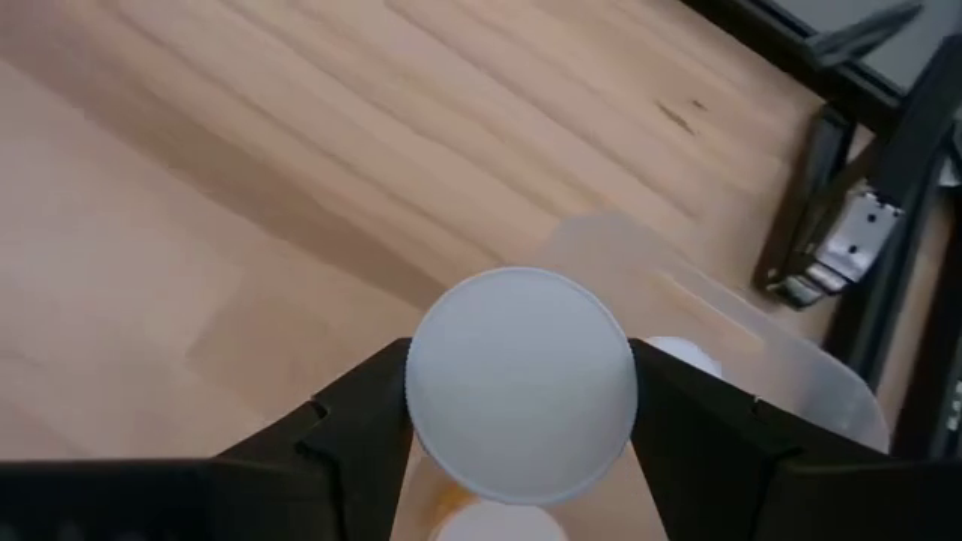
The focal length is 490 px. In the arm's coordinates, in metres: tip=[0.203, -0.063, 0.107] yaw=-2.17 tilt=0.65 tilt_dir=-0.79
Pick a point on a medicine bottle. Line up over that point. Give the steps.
Medicine bottle: pixel (520, 385)
Going straight down, the gripper lands at: (524, 358)
Gap right in the image ≈ -0.005 m
Gap up in the image ≈ -0.007 m
Image right, in the arm's axes = (cos(yaw), sin(yaw)) = (cos(-2.17), sin(-2.17)) = (-0.564, -0.826)
Image up, in the arm's axes = (-sin(yaw), cos(yaw)) = (0.826, -0.564)
Move = gap right * image right + gap up * image up = -0.005 * (-0.564, -0.826) + (-0.007) * (0.826, -0.564) = (-0.003, 0.008) m
Target = tip + move = (0.203, -0.063) + (-0.003, 0.008) = (0.200, -0.055) m
Length of the move = sqrt((-0.003)^2 + 0.008^2) = 0.009 m
Lined up before the move (within 0.02 m)? 0.009 < 0.02, so yes
